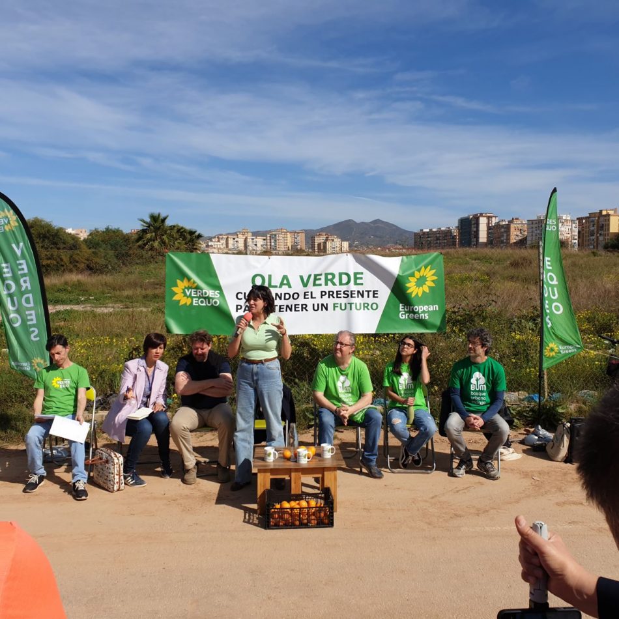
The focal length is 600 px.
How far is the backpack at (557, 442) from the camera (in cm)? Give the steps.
Endpoints: (562, 423), (556, 462)
True span ≈ 40.3 cm
Apparent span = √((562 − 556)² + (462 − 423)²) = 39 px
Distance = focal length × true span / apparent span = 600 × 40.3 / 39 = 620.0 cm
